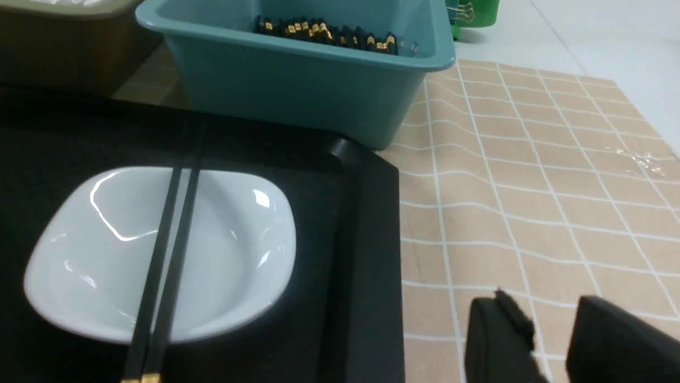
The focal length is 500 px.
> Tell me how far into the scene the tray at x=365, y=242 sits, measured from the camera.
about 28.9 cm
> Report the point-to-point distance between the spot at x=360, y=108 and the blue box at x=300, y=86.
about 4.9 cm
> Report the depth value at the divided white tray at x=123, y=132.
not in this picture
